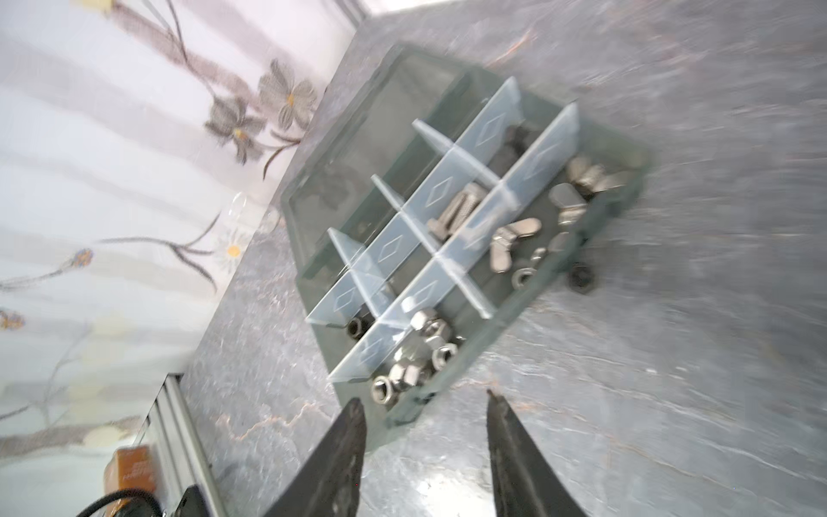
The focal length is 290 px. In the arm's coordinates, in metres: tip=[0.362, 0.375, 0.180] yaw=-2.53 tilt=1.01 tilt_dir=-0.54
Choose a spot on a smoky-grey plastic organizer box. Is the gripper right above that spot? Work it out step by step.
Smoky-grey plastic organizer box: pixel (488, 335)
Where the gripper would land: (539, 399)
Gap right in the image: about -0.021 m
Gap up in the image: about 0.040 m
Image right, in the arm's axes = (cos(yaw), sin(yaw)) = (cos(-2.53), sin(-2.53)) = (-0.819, -0.574)
Image up, in the arm's axes = (-sin(yaw), cos(yaw)) = (0.574, -0.819)
Move = gap right * image right + gap up * image up = -0.021 * (-0.819, -0.574) + 0.040 * (0.574, -0.819) = (0.040, -0.021) m
Goal = tip + move = (0.362, 0.375) + (0.040, -0.021) = (0.402, 0.354) m
Length of the move = sqrt(0.040^2 + (-0.021)^2) = 0.045 m
Lined up (within 0.02 m)? 0.045 >= 0.02, so no
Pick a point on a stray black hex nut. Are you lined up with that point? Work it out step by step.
Stray black hex nut: pixel (580, 277)
Where the gripper would land: (539, 399)
Gap right in the image: about 0.045 m
Gap up in the image: about 0.078 m
Image right, in the arm's axes = (cos(yaw), sin(yaw)) = (cos(-2.53), sin(-2.53)) = (-0.819, -0.574)
Image up, in the arm's axes = (-sin(yaw), cos(yaw)) = (0.574, -0.819)
Move = gap right * image right + gap up * image up = 0.045 * (-0.819, -0.574) + 0.078 * (0.574, -0.819) = (0.008, -0.090) m
Goal = tip + move = (0.362, 0.375) + (0.008, -0.090) = (0.370, 0.285) m
Length of the move = sqrt(0.008^2 + (-0.090)^2) = 0.090 m
Lined up (within 0.02 m)? 0.090 >= 0.02, so no
